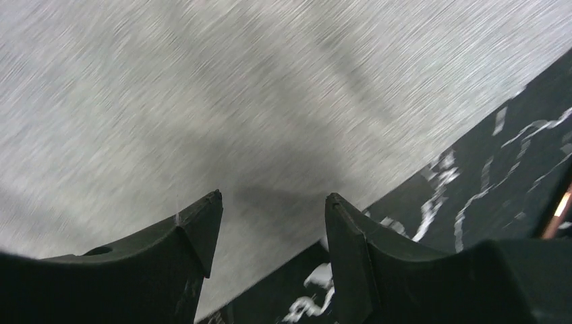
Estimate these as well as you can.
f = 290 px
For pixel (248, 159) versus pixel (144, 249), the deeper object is pixel (248, 159).
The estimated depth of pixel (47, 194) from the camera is 0.173 meters.
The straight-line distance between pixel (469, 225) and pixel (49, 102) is 0.233 meters.
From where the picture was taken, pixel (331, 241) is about 0.130 meters away.
